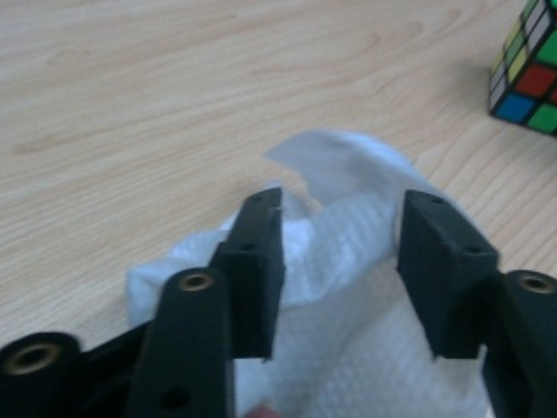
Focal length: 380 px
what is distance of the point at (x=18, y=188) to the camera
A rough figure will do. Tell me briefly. 0.15 metres from the camera.
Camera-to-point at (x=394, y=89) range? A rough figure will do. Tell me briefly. Roughly 0.21 metres from the viewpoint.
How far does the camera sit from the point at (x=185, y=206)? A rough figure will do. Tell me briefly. 0.15 metres.
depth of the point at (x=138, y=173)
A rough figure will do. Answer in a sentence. I'd estimate 0.16 metres.
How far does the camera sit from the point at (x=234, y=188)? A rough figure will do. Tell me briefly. Close to 0.16 metres.
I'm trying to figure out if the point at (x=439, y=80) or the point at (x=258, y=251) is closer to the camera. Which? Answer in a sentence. The point at (x=258, y=251) is the nearer one.
